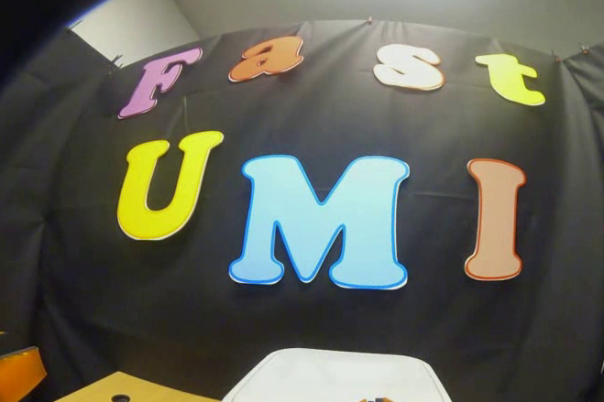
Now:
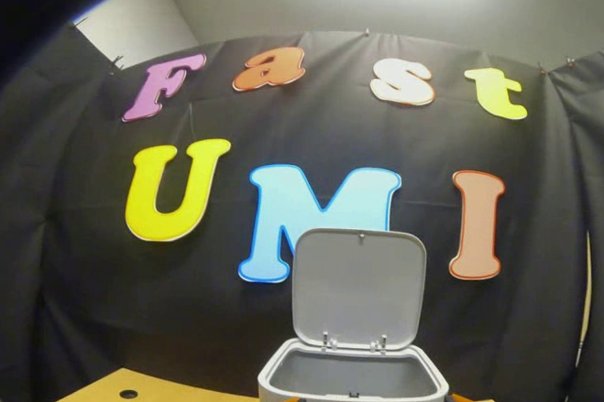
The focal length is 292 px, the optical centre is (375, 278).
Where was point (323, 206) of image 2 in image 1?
[321, 199]
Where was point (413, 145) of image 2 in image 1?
[422, 132]
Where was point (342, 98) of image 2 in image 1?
[343, 85]
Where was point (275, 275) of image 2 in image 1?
[268, 275]
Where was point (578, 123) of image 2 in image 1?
[599, 110]
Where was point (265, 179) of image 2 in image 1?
[258, 171]
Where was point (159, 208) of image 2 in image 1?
[150, 205]
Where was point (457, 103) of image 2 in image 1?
[469, 89]
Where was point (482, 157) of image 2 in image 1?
[499, 145]
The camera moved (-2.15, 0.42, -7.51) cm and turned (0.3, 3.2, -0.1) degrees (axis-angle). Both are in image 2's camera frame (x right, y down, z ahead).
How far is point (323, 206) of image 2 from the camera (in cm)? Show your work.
In image 1: (321, 199)
Lens distortion: too large to triangulate
Depth by eye ~ 64.2 cm
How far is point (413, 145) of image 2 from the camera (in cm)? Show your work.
In image 1: (422, 132)
Lens distortion: too large to triangulate
Depth by eye ~ 67.9 cm
